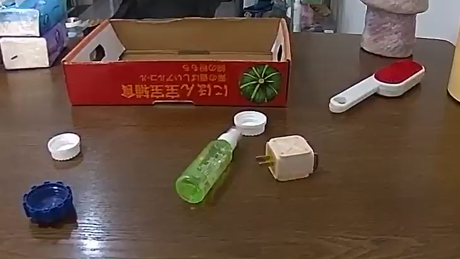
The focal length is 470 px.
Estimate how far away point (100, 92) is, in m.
0.648
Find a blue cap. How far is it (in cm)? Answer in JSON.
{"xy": [47, 202], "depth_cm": 44.9}
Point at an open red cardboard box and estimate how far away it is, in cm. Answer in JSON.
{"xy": [175, 84], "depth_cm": 64.3}
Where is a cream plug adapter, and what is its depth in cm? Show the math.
Position in the image: (291, 158)
Edge pixels: (287, 135), (293, 180)
Size in the image = sqrt((293 - 287)**2 + (180 - 135)**2) = 45 px
Actual size ~ 5.0 cm
Distance from the camera = focal length * actual size / size in the image = 470 * 5.0 / 45 = 52.2 cm
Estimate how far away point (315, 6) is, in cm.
231.2
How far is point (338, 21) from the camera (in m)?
2.405
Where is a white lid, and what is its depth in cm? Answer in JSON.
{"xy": [64, 147], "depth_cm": 54.3}
